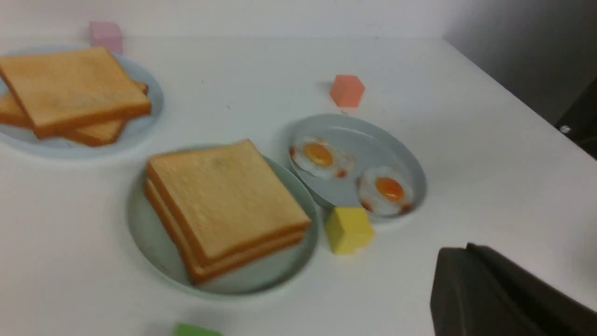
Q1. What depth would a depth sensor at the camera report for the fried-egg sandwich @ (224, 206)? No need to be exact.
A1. 38 centimeters

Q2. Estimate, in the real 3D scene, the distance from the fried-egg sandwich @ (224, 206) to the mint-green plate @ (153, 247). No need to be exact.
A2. 7 centimeters

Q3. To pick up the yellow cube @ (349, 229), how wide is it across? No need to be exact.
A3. 5 centimeters

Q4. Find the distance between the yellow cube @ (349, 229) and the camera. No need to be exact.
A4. 42 centimeters

